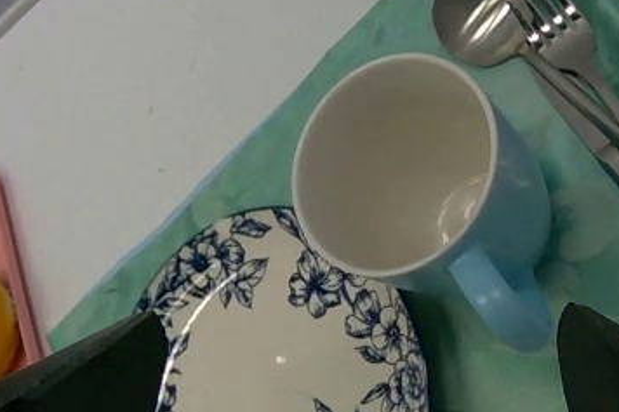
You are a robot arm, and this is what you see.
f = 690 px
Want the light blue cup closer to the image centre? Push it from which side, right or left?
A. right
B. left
A. right

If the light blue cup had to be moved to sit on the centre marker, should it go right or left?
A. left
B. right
A. left

